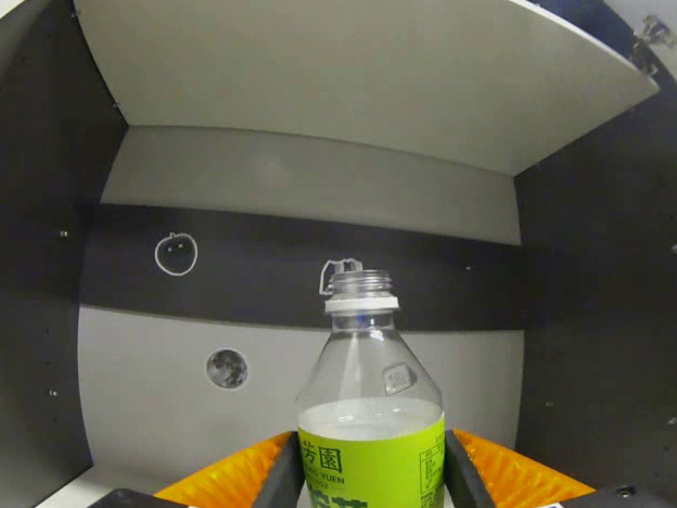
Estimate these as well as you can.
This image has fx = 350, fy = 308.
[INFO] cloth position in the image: Not in view
[INFO] the back wall at (285, 190) range from camera: 0.35 meters
[INFO] dist pixel (470, 453) to pixel (99, 429): 0.36 meters
